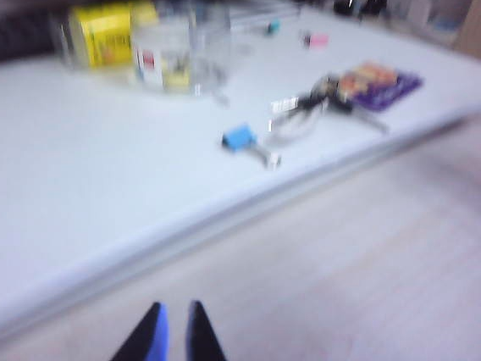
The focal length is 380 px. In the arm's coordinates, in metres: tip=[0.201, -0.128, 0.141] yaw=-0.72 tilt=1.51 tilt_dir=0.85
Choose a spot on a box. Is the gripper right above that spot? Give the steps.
Box: at (185, 56)
Where the gripper would land: below the image
Error right in the image ~ -0.021 m
Error up in the image ~ 0.291 m
Image right, in the arm's axes = (cos(yaw), sin(yaw)) = (cos(-0.72), sin(-0.72)) = (0.752, -0.659)
Image up, in the arm's axes = (-sin(yaw), cos(yaw)) = (0.659, 0.752)
Move = error right * image right + error up * image up = -0.021 * (0.752, -0.659) + 0.291 * (0.659, 0.752) = (0.176, 0.233) m
New position = tip + move = (0.201, -0.128) + (0.176, 0.233) = (0.377, 0.105) m
Distance to move = sqrt(0.176**2 + 0.233**2) = 0.292 m
Lined up (within 0.02 m)? 0.292 >= 0.02, so no
